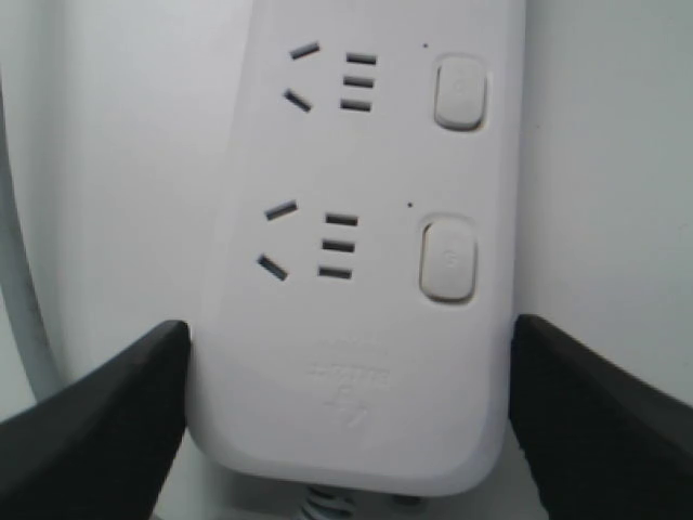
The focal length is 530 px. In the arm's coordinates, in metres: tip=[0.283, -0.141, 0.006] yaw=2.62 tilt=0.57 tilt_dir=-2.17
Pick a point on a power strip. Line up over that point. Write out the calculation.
Power strip: at (347, 358)
Going straight down, the gripper lands at: (352, 378)
Error right in the picture ≈ -0.002 m
Error up in the picture ≈ 0.005 m
Picture right, in the arm's axes = (cos(yaw), sin(yaw)) = (cos(2.62), sin(2.62)) = (-0.867, 0.498)
Picture up, in the arm's axes = (-sin(yaw), cos(yaw)) = (-0.498, -0.867)
Move = error right × picture right + error up × picture up = -0.002 × (-0.867, 0.498) + 0.005 × (-0.498, -0.867) = (-0.001, -0.005) m
New position = tip + move = (0.283, -0.141) + (-0.001, -0.005) = (0.282, -0.146) m
Length of the move = √((-0.001)² + (-0.005)²) = 0.005 m
Lined up before moving (within 0.02 m)? 0.005 < 0.02, so yes
